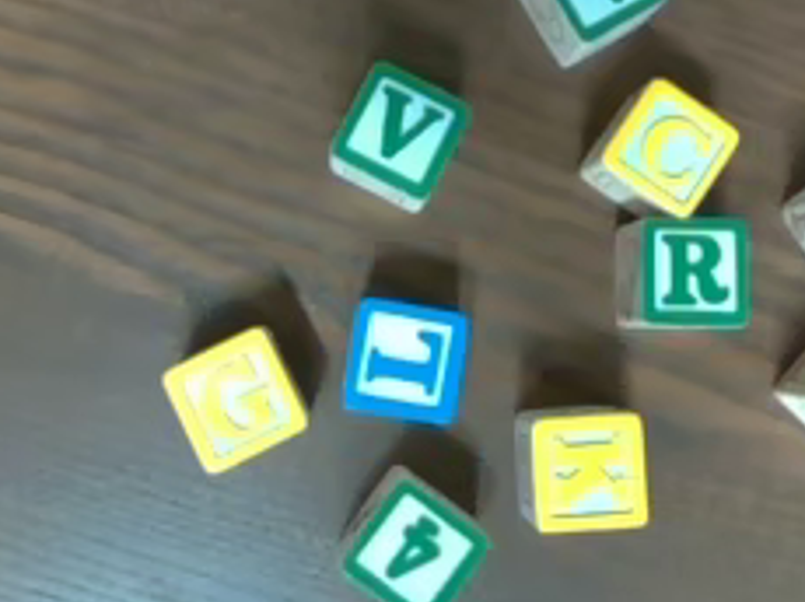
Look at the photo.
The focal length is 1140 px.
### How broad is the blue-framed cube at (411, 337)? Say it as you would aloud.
three centimetres

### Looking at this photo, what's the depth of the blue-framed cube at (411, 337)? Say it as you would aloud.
thirty-one centimetres

